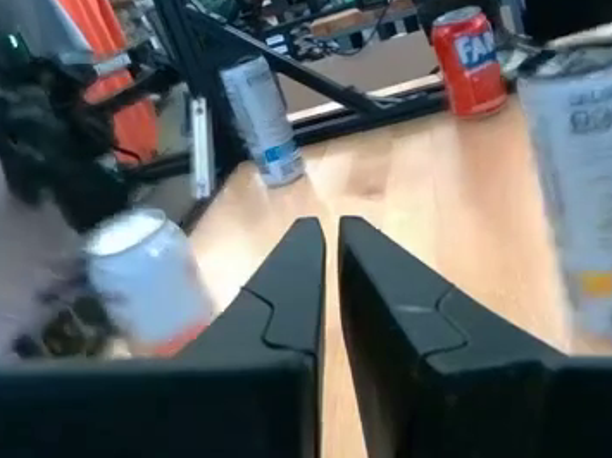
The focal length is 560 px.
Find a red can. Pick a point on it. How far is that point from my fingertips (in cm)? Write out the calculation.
Where the fingertips would meet: pixel (330, 245), depth ≈ 10.9 cm
Red can: pixel (469, 64), depth ≈ 62.0 cm
Ahead = object depth - fingertip depth = 62.0 - 10.9 = 51.1 cm
Right of the fingertips ≈ 20.4 cm
Down from the fingertips ≈ -11.2 cm
Total distance = √(ahead² + right² + down²) = √(51.1² + 20.4² + (-11.2)²) = 56.1 cm
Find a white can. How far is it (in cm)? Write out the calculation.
Position in the image: (143, 271)
Opposite edges: (106, 307), (192, 256)
Span in pixels = √((192 - 106)² + (307 - 256)²) = 100 px
Actual span ≈ 6.1 cm
Depth = focal length · actual span / span in pixels = 560 · 6.1 / 100 = 34.2 cm
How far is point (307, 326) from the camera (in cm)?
6.4
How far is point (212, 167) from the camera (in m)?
0.750
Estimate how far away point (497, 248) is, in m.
0.396
